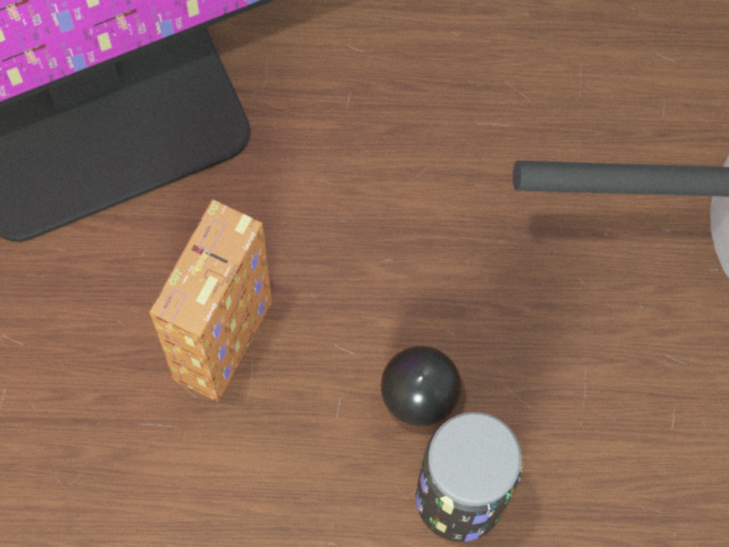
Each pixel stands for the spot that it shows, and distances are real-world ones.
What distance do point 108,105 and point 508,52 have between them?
32.8cm

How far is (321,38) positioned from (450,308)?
0.828 feet

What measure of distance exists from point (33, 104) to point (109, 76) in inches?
2.73

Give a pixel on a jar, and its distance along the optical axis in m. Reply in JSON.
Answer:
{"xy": [467, 476], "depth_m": 1.129}

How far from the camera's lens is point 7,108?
53.47 inches

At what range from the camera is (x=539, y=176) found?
1.21 meters

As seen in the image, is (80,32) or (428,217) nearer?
(80,32)

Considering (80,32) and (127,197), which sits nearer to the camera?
(80,32)

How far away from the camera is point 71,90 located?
52.62 inches

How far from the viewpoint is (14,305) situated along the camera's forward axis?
1317 mm

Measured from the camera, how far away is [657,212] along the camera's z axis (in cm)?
135.0

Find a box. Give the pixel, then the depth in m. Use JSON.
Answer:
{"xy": [213, 300], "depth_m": 1.130}

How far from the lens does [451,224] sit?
134.4 centimetres

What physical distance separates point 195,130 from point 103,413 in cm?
23.7

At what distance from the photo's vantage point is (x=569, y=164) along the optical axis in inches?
47.79

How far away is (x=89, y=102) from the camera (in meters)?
1.36

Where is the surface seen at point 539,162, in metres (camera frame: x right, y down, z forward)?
(0.124, -0.079, 1.210)

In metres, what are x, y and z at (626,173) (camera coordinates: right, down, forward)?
(0.188, -0.072, 1.219)
